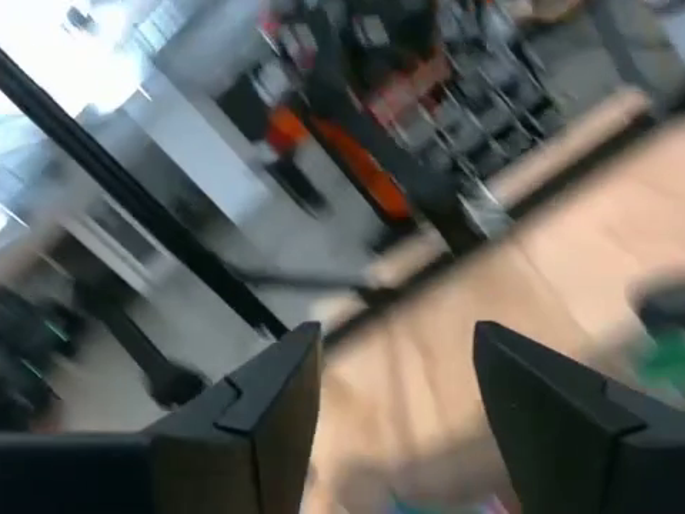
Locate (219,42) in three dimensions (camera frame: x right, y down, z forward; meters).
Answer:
(-1.197, -2.083, 4.494)

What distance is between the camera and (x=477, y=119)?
7.397 ft

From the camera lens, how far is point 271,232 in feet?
16.67

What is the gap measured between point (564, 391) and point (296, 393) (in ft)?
0.14

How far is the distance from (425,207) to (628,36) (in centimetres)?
243.3

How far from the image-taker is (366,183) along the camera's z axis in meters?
2.83

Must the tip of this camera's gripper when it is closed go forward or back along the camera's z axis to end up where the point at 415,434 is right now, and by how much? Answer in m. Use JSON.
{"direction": "forward", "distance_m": 0.452}

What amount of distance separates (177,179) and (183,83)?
1.01 meters

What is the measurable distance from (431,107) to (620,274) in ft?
6.23

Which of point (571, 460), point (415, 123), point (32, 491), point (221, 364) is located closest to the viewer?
point (32, 491)

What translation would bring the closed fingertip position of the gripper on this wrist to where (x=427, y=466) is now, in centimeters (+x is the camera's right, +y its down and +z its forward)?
(8.3, 21.6, 40.5)

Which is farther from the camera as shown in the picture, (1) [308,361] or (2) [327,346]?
(2) [327,346]

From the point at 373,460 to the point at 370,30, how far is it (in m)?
0.49

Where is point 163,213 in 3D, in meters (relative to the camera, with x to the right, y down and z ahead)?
(-0.282, -0.069, 0.732)

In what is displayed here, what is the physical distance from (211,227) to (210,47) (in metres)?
1.87

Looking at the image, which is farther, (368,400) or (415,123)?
(415,123)

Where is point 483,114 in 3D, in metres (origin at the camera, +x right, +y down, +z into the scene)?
(0.690, -0.696, 2.250)

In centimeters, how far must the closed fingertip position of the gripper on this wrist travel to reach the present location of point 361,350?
69.8

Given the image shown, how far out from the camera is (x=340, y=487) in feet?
1.91

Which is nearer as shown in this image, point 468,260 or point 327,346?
point 468,260

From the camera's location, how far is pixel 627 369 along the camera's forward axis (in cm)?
42.1

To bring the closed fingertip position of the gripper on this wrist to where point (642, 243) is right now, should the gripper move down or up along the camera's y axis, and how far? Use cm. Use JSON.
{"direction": "up", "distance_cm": 3.6}

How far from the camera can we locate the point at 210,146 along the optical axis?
15.979 ft

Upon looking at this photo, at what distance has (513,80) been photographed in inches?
85.91

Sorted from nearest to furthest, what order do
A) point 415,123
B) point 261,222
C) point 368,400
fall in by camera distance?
point 368,400
point 415,123
point 261,222

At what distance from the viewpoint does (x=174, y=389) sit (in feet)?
2.92

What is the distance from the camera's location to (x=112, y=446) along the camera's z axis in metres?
0.04
